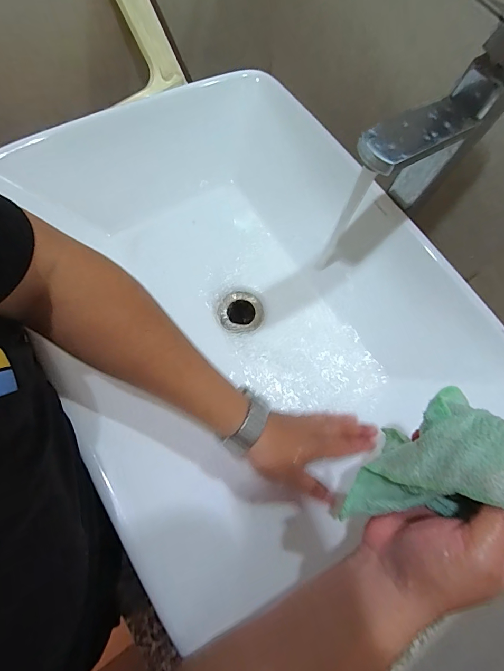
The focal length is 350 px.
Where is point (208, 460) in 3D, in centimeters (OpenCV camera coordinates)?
(-4.7, 13.1, 39.2)

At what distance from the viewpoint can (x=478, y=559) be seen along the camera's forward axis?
19.7cm

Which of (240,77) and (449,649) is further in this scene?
(240,77)

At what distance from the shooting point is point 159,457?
35.8 centimetres

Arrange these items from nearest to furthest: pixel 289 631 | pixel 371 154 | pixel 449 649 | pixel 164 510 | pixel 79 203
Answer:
pixel 289 631 < pixel 371 154 < pixel 164 510 < pixel 449 649 < pixel 79 203

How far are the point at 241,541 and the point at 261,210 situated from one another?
1.324 feet

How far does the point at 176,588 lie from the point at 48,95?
625 millimetres

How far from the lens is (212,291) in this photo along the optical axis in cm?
47.0

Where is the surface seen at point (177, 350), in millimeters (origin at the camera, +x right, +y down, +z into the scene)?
(-64, 10, 304)

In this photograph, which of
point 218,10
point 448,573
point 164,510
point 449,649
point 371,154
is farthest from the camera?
point 218,10

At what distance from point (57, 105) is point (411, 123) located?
50.3 cm

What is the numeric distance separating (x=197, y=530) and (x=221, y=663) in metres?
0.098

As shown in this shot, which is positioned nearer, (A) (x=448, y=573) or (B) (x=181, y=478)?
(A) (x=448, y=573)

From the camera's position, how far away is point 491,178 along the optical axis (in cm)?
40.8

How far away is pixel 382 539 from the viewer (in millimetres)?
244

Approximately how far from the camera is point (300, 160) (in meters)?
0.495

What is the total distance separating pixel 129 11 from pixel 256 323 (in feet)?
1.398

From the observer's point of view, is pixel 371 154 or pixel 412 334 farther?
pixel 412 334

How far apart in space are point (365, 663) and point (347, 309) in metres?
0.342

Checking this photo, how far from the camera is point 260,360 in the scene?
0.445 metres

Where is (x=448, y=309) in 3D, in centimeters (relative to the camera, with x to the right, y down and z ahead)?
(23.6, -3.4, 41.9)

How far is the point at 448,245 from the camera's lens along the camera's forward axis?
509mm

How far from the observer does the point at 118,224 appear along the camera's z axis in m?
0.471
